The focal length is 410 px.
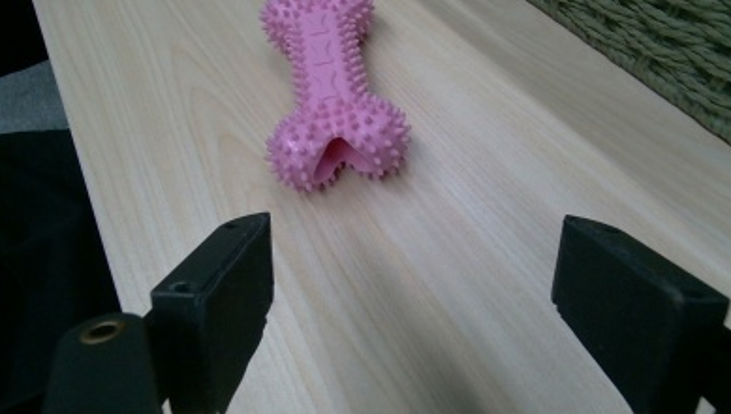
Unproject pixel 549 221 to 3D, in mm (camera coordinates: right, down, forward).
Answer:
(71, 5, 155)

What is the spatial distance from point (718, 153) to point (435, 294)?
12.7cm

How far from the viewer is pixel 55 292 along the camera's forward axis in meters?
0.243

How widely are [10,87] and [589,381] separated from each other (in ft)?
5.660

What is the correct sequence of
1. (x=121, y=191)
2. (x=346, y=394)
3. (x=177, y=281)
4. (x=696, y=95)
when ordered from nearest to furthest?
1. (x=177, y=281)
2. (x=346, y=394)
3. (x=696, y=95)
4. (x=121, y=191)

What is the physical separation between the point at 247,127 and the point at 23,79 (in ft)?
5.090

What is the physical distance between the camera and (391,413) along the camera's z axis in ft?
0.436

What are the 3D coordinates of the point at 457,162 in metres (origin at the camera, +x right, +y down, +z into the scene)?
(0.040, -0.019, 0.175)

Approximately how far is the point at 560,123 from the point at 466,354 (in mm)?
108

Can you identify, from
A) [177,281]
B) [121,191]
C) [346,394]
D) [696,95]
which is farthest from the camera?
[121,191]

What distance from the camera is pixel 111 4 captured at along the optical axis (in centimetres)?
27.9

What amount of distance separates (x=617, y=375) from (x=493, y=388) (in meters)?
0.062

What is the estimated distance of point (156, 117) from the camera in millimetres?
218

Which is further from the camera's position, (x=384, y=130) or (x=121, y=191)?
(x=121, y=191)

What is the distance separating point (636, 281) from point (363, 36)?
0.616 ft

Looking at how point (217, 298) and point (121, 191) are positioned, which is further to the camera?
point (121, 191)

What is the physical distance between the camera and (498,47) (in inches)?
8.01

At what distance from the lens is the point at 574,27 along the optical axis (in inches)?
7.78

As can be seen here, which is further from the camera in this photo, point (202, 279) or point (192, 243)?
point (192, 243)

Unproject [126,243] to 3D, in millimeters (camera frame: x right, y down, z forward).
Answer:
(-106, 16, 182)

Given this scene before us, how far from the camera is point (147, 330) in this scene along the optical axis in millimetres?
65

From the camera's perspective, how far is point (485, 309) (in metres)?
0.144

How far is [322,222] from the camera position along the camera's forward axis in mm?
171
